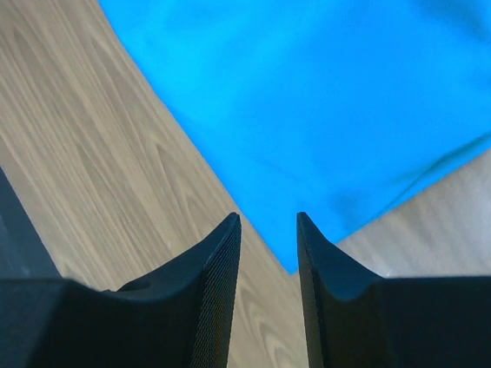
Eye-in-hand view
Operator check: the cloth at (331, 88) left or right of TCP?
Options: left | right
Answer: right
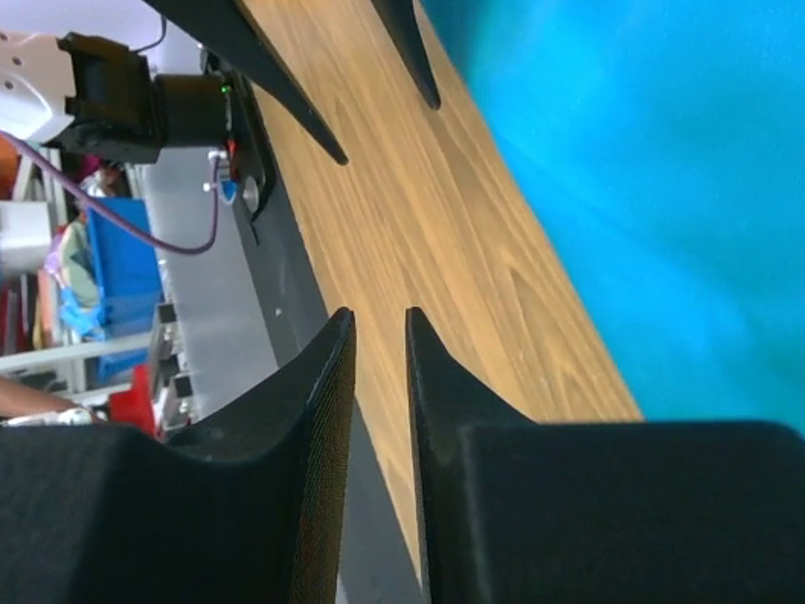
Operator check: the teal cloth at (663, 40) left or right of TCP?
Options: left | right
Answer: right
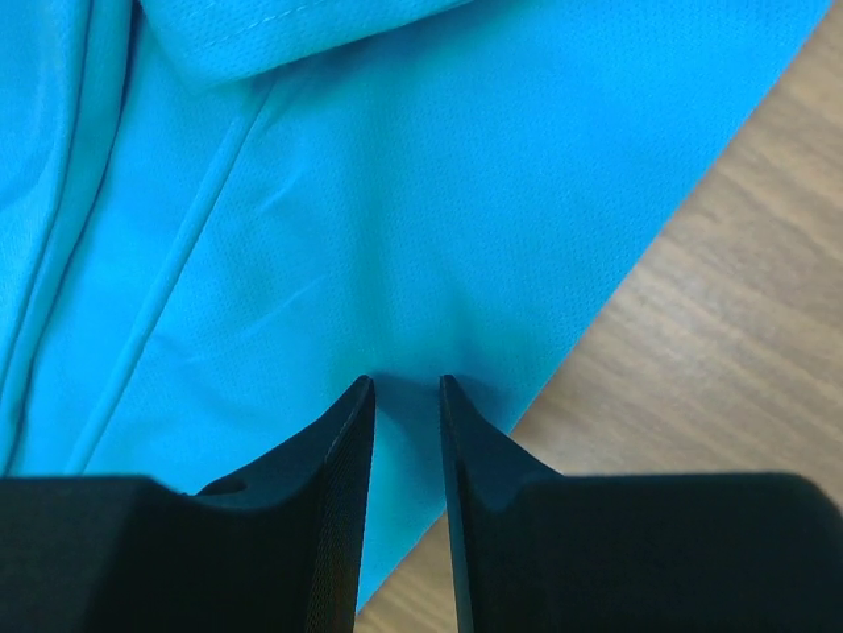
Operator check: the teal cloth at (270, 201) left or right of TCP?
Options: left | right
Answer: left
